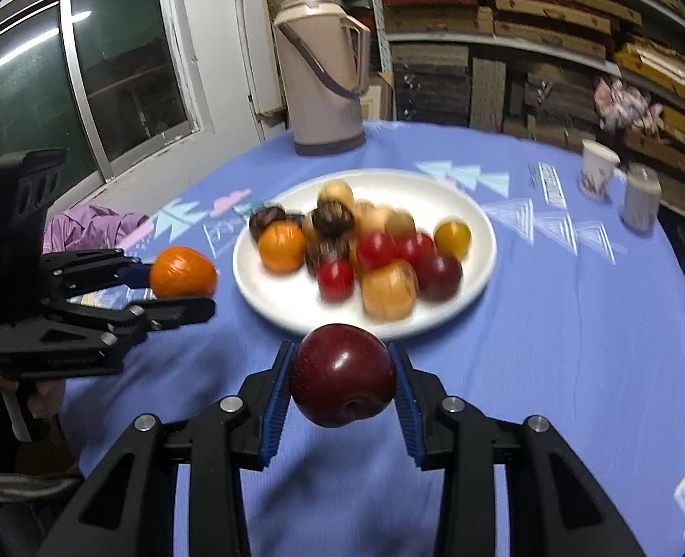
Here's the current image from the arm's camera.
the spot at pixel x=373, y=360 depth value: 102 millimetres
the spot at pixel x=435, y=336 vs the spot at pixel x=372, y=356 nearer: the spot at pixel x=372, y=356
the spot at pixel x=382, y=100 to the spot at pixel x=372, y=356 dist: 1474 millimetres
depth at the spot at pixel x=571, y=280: 232 millimetres
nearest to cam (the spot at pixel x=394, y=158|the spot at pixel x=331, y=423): the spot at pixel x=331, y=423
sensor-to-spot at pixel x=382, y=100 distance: 1249 millimetres
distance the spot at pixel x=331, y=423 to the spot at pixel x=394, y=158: 483 millimetres
